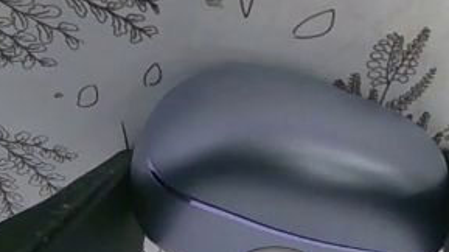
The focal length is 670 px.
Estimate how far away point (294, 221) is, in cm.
11.8
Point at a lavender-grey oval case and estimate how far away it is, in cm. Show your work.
Position in the image: (278, 167)
Endpoints: (144, 131), (443, 239)
Size in the image = √((443 - 144)² + (239 - 131)²) = 318 px
Actual size ≈ 5.9 cm
Distance from the camera = focal length · actual size / size in the image = 670 · 5.9 / 318 = 12.4 cm
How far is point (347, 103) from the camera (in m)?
0.124
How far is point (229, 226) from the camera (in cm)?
11.9
